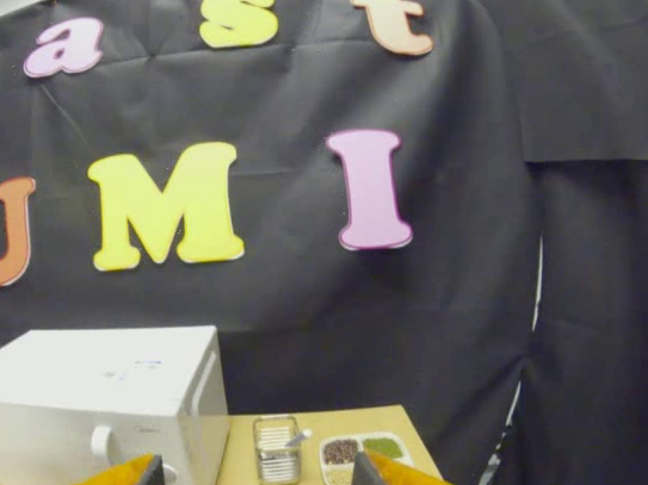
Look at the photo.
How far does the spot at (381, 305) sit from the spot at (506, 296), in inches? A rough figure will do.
14 inches
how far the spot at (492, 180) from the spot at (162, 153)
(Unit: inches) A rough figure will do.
32 inches
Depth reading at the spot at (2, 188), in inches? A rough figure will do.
29 inches
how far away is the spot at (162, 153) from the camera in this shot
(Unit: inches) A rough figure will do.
33 inches
